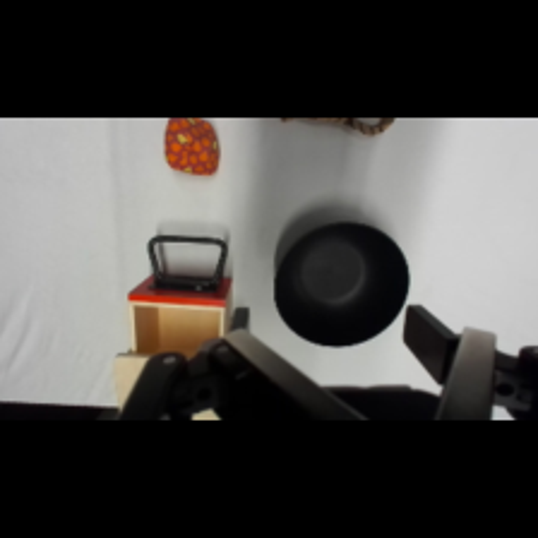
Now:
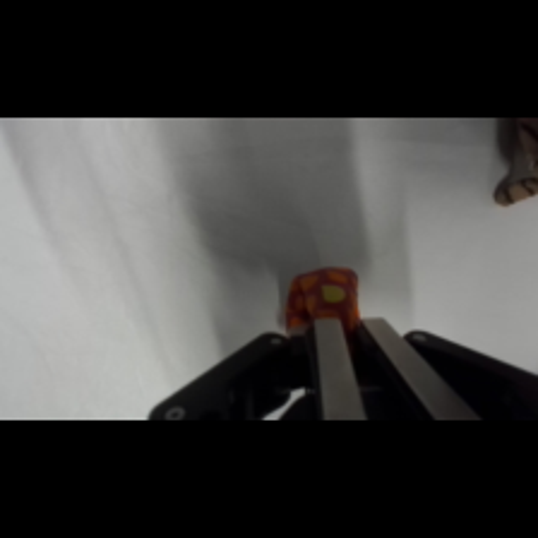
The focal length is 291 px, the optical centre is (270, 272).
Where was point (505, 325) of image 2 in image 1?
[276, 186]
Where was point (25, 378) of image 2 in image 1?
[17, 134]
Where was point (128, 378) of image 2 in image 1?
[78, 154]
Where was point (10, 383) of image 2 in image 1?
[7, 134]
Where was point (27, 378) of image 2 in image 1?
[19, 135]
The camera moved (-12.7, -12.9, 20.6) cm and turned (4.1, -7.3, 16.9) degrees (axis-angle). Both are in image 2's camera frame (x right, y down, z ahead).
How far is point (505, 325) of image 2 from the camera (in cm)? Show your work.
Same point in image 1: (276, 186)
Lens distortion: small
Without the rotation = (276, 186) rotated by (-4.1, 7.3, -16.9) degrees = (290, 204)
Shift in x = 290 - 505 = -215 px
Pixels from centre = 290 - 270 = 20 px
Depth = (focal length * move right - pixels from centre * move ahead) / shift = (291 * (-12.7) - 20 * 20.6) / (-215) = (-3695.7 - 412) / (-215) = -4107.7 / (-215) = 19.1 cm
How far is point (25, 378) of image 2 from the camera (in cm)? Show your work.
Same point in image 1: (17, 134)
Lens distortion: small
Without the rotation = (17, 134) rotated by (-4.1, 7.3, -16.9) degrees = (58, 235)
Shift in y = 235 - 378 = -143 px
Pixels from centre = 235 - 272 = -37 px
Depth = (focal length * move down - pixels from centre * move ahead) / shift = (291 * (-12.9) - (-37) * 20.6) / (-143) = (-3753.9 - (-762.2)) / (-143) = -2991.7 / (-143) = 20.9 cm
